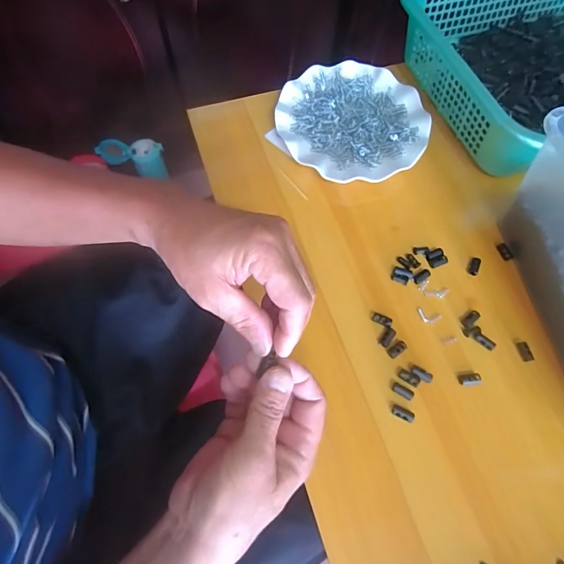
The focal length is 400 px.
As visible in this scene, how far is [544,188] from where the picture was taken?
37.1 cm

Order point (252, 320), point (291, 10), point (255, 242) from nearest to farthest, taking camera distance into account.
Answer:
point (255, 242) < point (252, 320) < point (291, 10)

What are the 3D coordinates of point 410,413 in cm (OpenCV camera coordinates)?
(11.2, 11.2, 37.1)

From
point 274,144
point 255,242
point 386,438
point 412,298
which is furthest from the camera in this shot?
point 274,144

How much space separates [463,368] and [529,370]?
2.41 inches

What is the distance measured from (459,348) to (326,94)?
1.109 feet

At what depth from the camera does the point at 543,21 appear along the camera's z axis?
57.6 cm

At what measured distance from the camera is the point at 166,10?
2.098 feet

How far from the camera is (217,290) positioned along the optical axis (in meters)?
0.265

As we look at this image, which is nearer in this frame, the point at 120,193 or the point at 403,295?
the point at 120,193

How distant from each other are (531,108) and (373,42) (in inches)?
15.26

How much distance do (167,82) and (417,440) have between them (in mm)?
743

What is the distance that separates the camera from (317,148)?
46.4 centimetres

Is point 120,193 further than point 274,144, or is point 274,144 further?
point 274,144

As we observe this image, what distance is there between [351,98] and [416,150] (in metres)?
0.112

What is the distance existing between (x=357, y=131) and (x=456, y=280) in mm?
209

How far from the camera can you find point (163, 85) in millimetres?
757

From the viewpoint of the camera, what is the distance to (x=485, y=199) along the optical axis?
0.456 metres

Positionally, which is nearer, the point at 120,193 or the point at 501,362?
the point at 120,193

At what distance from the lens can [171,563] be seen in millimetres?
263

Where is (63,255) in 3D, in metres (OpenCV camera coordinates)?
(-0.256, -0.034, 0.471)

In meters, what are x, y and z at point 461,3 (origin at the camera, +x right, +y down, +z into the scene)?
(0.247, -0.383, 0.510)

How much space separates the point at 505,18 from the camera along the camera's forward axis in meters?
0.550
